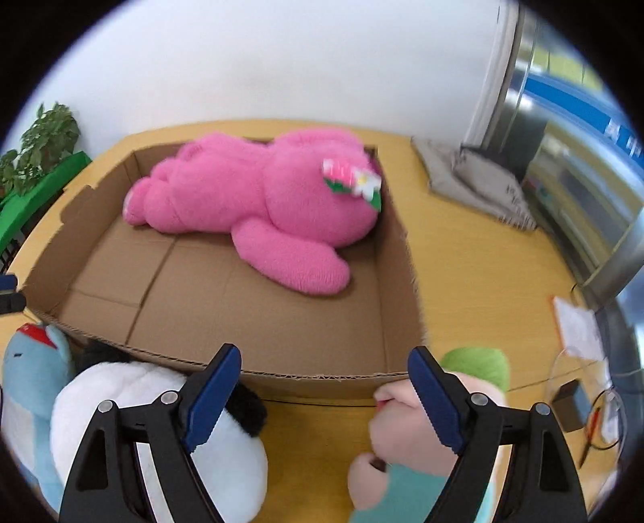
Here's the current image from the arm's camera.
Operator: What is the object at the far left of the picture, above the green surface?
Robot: It is a leafy green plant.
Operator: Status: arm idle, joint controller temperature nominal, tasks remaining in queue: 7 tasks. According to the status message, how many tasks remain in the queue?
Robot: 7 tasks
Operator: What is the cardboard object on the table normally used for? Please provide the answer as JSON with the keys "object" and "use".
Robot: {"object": "cardboard box", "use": "storing or transporting items"}
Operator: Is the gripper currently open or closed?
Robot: The gripper is open.
Operator: How far is the big pink plush bear at <262, 201> from where the picture was taken?
Robot: About 24.9 cm.
